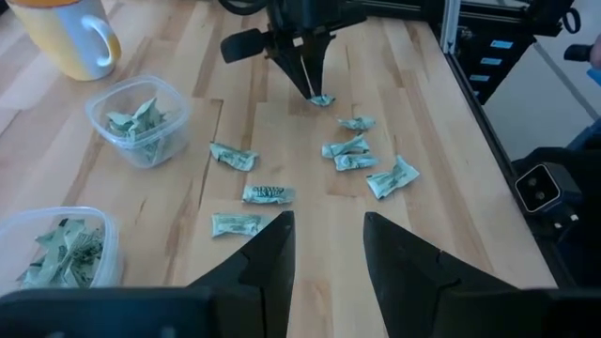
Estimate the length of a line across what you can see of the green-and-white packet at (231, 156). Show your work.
True size ≈ 4.8 cm
Edge pixels: (211, 152), (253, 162)
Size in the image = √((253 − 211)² + (162 − 152)²) = 43 px
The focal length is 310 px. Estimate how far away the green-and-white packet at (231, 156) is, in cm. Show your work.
Depth = focal length × true size ÷ size in the image = 310 × 4.8 ÷ 43 = 34.6 cm
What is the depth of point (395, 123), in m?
0.415
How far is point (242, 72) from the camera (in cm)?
44.3
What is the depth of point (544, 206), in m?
0.319
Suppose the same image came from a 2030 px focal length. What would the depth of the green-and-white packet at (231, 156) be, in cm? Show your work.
Depth = focal length × true size ÷ size in the image = 2030 × 4.8 ÷ 43 = 226.6 cm
